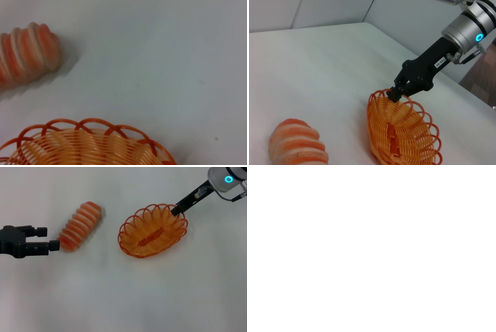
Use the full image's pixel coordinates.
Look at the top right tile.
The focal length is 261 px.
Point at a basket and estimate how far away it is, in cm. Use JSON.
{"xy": [402, 140], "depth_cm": 42.0}
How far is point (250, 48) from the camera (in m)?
0.466
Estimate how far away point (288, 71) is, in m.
0.462
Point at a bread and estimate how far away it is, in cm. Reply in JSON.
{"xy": [298, 149], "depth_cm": 28.8}
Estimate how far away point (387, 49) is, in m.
0.775
